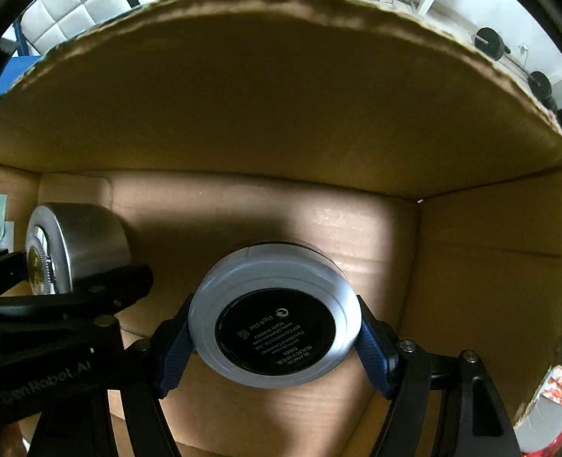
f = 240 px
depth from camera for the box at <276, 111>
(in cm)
6.9 centimeters.
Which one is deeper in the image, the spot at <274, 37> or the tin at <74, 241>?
The tin at <74, 241>.
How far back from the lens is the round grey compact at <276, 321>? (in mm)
85 millimeters.
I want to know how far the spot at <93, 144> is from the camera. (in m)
0.094 meters.
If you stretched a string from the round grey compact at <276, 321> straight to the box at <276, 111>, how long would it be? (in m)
0.075 meters.
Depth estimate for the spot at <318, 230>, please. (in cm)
13.6 centimeters.
